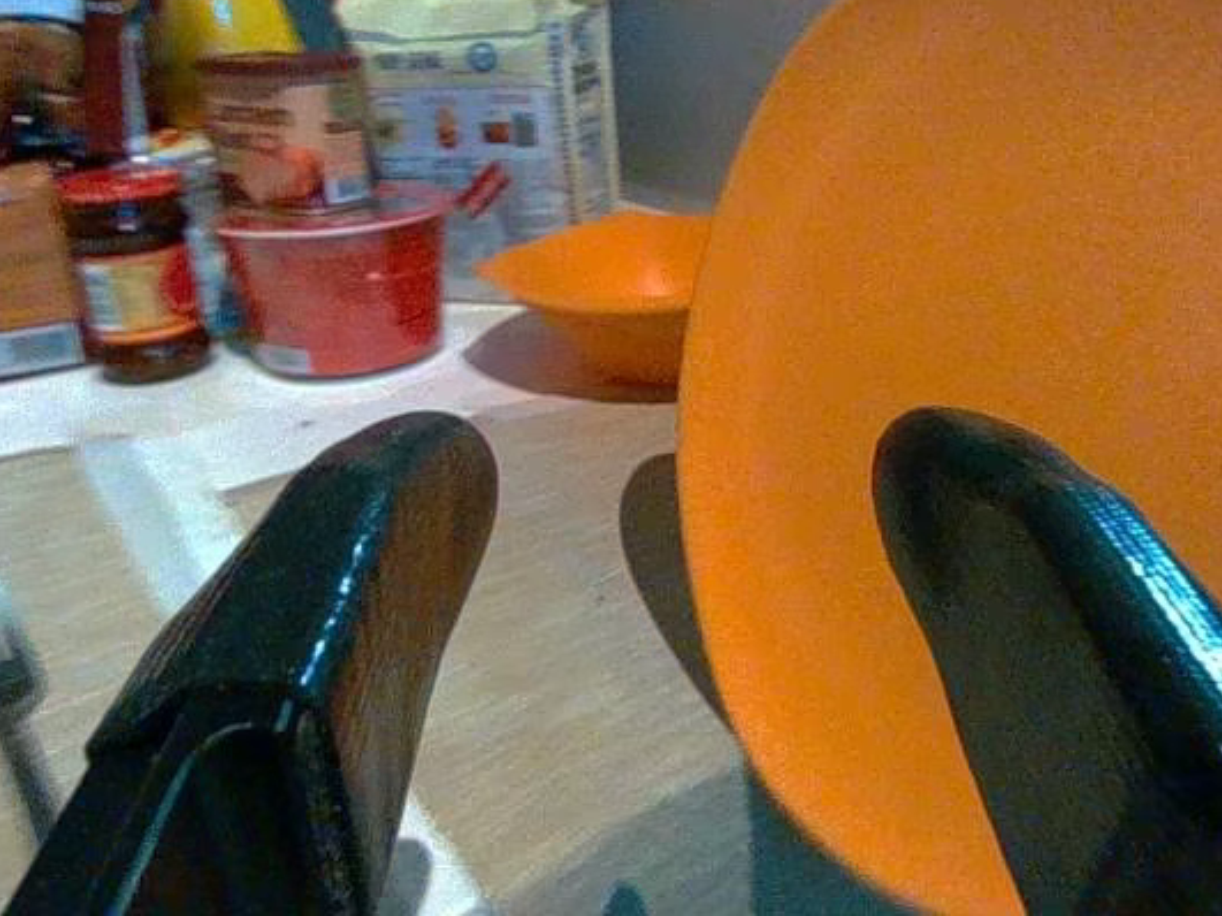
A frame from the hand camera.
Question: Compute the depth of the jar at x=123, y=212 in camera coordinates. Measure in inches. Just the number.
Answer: 19.0

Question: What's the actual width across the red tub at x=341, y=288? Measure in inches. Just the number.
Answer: 4.1

